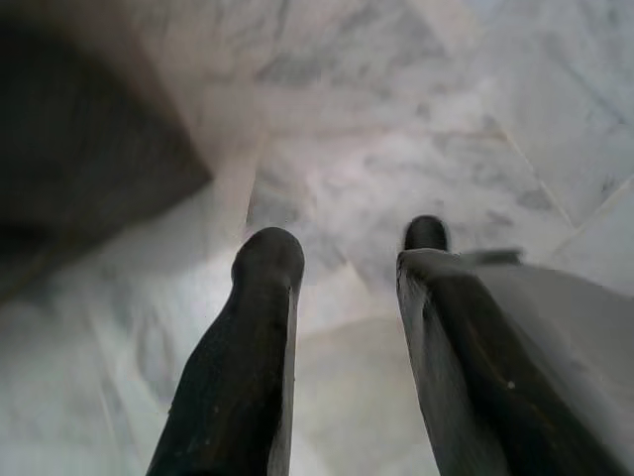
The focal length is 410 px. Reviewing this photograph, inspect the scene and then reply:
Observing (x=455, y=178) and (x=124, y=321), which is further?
(x=124, y=321)

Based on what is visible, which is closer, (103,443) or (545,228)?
(545,228)

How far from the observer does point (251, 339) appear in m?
0.061

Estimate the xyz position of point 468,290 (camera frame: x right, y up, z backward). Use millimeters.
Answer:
(26, -9, -70)

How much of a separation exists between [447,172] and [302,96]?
263mm

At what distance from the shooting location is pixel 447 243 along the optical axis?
2.054 feet

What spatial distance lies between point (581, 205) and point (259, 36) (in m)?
0.579

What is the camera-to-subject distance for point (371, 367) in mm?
648

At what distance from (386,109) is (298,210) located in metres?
0.214

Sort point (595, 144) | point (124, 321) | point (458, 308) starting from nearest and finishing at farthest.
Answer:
point (458, 308) < point (595, 144) < point (124, 321)

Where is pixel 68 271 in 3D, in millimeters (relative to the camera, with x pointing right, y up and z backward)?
(-468, -61, -747)

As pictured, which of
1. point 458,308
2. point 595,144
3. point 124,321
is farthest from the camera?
point 124,321

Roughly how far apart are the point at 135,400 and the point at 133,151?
0.505 metres

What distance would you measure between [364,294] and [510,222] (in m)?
0.252

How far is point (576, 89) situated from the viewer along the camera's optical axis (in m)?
0.611

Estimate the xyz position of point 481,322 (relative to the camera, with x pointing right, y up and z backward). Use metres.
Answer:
(0.025, -0.013, -0.064)

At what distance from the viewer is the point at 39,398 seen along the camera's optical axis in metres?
0.755

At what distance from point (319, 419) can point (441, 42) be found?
25.03 inches

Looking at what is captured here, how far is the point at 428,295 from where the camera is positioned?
0.243 ft

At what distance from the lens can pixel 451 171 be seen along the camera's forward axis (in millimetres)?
631

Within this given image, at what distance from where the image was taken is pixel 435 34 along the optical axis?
0.632 meters

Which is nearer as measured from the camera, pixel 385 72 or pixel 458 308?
pixel 458 308

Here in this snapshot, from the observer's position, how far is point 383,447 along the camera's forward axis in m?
0.648
